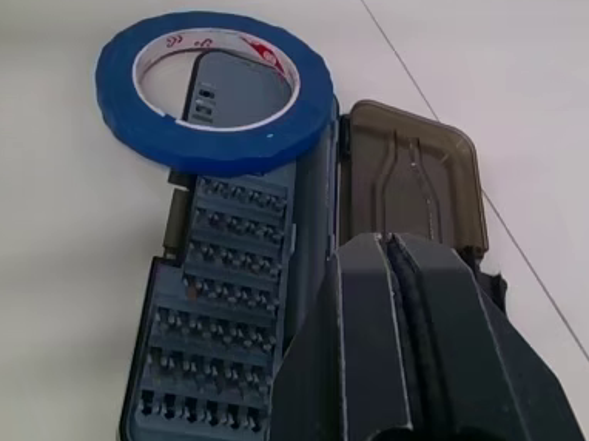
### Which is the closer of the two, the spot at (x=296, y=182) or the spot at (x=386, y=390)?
spot at (x=386, y=390)

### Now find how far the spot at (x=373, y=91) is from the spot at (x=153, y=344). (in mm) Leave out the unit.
231

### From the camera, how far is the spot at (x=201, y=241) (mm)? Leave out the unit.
266

